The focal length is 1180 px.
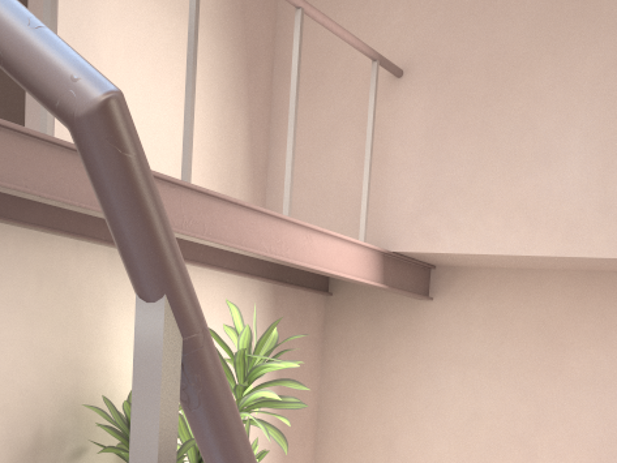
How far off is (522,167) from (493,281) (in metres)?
0.92

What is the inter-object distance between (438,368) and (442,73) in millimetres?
1704

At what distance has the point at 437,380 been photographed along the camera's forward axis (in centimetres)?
739

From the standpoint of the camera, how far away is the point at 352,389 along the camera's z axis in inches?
301

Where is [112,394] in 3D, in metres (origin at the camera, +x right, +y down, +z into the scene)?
(-0.95, 0.76, 5.77)

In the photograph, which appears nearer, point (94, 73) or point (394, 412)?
point (94, 73)

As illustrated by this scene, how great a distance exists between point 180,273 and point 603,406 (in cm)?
620

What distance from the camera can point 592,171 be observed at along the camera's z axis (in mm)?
6454

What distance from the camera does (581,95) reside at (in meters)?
6.54

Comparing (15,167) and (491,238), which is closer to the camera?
(15,167)

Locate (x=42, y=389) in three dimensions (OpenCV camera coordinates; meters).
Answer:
(-1.18, 0.68, 5.32)

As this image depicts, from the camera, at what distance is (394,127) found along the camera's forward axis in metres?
7.00

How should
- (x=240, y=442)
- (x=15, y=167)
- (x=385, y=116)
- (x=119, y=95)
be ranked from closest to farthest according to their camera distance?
(x=119, y=95) → (x=240, y=442) → (x=15, y=167) → (x=385, y=116)

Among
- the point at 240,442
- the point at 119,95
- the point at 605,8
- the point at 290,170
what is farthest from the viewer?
the point at 605,8

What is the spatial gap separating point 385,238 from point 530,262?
2.72 feet

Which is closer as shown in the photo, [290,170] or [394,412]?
[290,170]

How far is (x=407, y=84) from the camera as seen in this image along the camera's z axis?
700cm

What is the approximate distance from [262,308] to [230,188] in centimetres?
69

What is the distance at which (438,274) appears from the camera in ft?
24.6

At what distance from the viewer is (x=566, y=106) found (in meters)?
6.57

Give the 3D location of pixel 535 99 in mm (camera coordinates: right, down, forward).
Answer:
(1200, -666, 6657)

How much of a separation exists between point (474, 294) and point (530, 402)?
75cm

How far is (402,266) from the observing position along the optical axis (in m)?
7.11
